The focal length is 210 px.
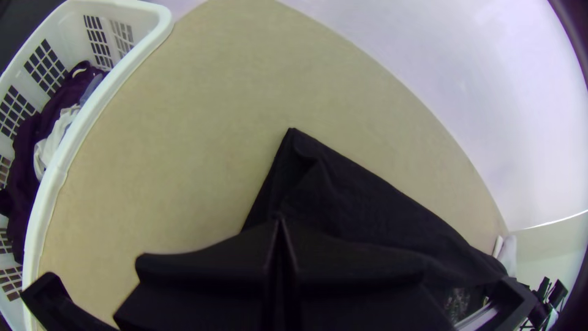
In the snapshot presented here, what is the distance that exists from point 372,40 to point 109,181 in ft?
1.617

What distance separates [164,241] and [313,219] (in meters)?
0.133

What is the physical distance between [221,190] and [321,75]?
179 mm

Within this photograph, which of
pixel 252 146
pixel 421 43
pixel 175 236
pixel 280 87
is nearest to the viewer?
pixel 175 236

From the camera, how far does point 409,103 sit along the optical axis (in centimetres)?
28.5

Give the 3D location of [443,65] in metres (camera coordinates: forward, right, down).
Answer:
(0.302, 0.346, -0.219)

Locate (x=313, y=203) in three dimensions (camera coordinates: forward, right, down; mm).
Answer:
(192, 31, 31)

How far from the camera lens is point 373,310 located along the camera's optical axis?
0.034 m

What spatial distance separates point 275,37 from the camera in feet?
0.762

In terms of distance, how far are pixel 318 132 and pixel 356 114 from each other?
0.063m

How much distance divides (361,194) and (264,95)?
0.143m

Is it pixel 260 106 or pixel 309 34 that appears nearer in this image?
pixel 260 106

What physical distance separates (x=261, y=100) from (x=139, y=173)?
135 mm

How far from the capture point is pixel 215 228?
164 millimetres

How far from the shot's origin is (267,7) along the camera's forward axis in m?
0.247

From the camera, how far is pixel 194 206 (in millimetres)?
163

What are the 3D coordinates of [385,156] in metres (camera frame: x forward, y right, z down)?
(0.238, 0.131, -0.016)

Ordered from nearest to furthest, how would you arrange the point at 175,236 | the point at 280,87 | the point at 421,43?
the point at 175,236
the point at 280,87
the point at 421,43

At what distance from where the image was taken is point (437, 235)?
23.5cm

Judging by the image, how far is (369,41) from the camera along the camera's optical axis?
358 millimetres

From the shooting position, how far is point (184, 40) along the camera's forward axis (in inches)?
7.69

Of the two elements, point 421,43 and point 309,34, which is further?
point 421,43
